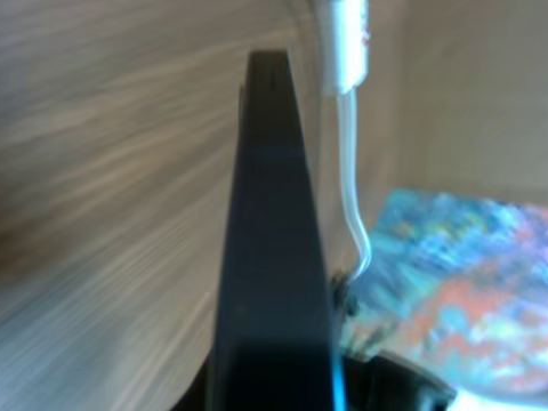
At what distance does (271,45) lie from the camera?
309mm

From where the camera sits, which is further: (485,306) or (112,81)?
(485,306)

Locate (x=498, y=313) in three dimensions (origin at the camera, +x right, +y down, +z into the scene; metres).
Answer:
(0.589, 0.283, 0.972)

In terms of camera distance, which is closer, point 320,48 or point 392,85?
point 320,48

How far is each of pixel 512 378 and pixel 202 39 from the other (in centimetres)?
127.4

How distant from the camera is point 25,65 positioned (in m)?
0.147

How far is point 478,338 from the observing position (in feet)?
3.443

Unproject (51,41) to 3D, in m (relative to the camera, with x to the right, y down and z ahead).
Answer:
(-0.094, -0.069, 0.154)

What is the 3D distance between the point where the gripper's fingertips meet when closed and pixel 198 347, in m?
0.210

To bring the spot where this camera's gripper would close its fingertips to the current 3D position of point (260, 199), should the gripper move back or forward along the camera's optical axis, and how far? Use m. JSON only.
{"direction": "back", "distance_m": 0.027}

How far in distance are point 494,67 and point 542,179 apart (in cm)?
25.1

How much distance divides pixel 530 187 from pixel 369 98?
44.1 cm

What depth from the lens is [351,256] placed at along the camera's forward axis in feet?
2.104

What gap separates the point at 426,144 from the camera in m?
0.828

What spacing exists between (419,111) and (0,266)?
0.807m

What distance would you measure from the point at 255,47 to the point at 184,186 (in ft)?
0.422

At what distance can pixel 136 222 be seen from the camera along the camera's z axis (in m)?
0.210

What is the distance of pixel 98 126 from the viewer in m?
0.180

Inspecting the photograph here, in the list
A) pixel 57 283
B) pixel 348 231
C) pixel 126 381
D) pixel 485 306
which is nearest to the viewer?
pixel 126 381

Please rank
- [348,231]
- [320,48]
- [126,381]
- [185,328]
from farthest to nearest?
1. [348,231]
2. [320,48]
3. [185,328]
4. [126,381]

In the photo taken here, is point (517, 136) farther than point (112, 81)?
Yes

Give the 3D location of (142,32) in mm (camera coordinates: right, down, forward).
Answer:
(-70, -91, 194)

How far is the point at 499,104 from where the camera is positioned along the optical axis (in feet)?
2.355

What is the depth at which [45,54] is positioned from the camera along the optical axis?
153 mm

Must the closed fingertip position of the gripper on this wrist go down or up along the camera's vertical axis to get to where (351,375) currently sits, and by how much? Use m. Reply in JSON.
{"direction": "down", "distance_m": 0.157}

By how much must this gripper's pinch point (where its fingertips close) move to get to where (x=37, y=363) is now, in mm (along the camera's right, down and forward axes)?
(-108, 40, 75)

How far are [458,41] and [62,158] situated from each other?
748 millimetres
